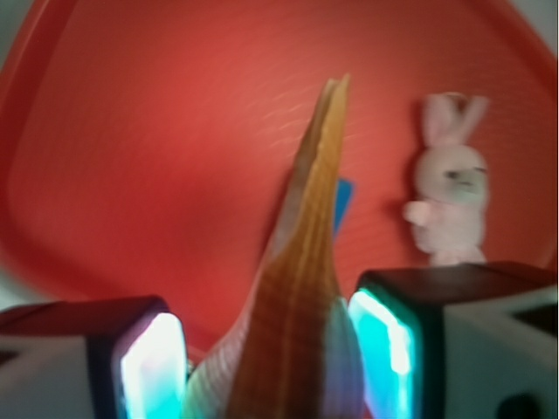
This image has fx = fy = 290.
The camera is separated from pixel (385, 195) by 18.4cm.
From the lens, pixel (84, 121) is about 16.6cm away.
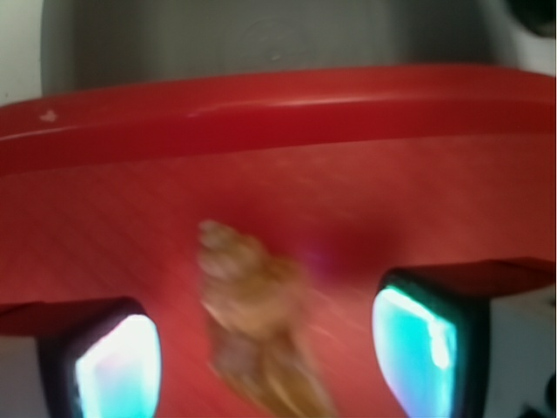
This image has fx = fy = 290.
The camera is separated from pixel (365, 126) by 9.2cm.
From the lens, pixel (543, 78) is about 8.7cm away.
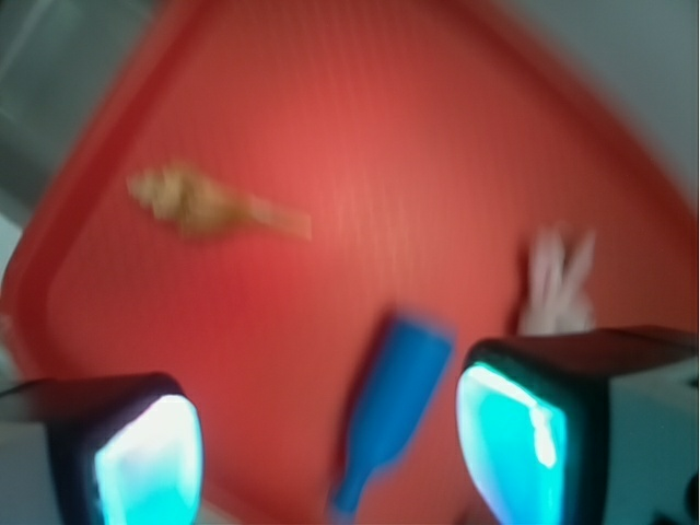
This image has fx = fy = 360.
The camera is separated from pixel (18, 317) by 16.9cm.
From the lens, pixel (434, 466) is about 20.6cm away.
